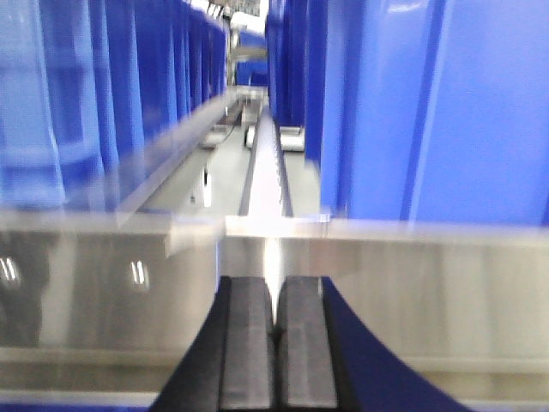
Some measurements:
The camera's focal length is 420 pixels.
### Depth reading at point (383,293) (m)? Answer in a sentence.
From the viewpoint of this photo, point (383,293) is 0.205 metres away.

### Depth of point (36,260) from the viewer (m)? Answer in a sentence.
Relative to the camera, point (36,260) sits at a depth of 0.207 metres.

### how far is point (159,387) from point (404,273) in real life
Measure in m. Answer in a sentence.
Going straight from point (404,273) to point (159,387) covers 0.131 metres.

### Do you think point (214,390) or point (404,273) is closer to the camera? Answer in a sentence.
Comparing how far point (214,390) and point (404,273) are from the camera, the nearer is point (214,390).

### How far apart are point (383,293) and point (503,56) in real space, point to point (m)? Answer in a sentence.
The estimated distance from point (503,56) to point (383,293) is 0.123 metres.

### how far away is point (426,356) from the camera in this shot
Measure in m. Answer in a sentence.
From the viewpoint of this photo, point (426,356) is 0.207 metres away.

